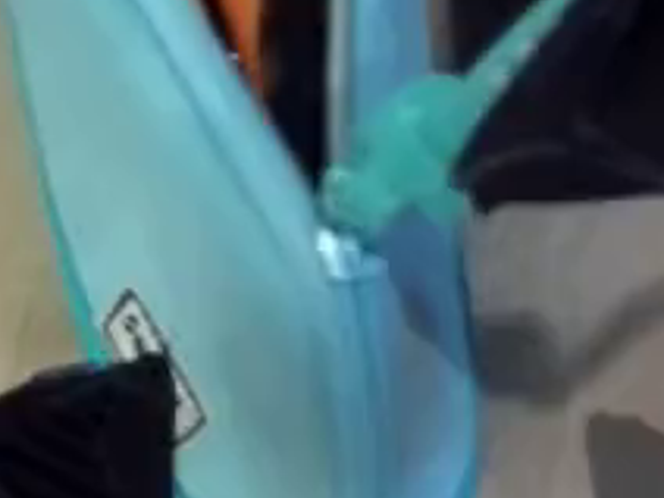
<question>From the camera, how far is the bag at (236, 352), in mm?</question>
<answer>Approximately 214mm</answer>
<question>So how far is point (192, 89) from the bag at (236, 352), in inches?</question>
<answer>Approximately 2.0in</answer>
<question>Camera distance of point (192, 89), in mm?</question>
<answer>Approximately 202mm</answer>
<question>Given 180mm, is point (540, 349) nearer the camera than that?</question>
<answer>No</answer>
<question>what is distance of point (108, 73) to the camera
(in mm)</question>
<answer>Approximately 218mm</answer>
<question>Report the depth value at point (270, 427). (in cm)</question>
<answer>Approximately 21.3cm</answer>
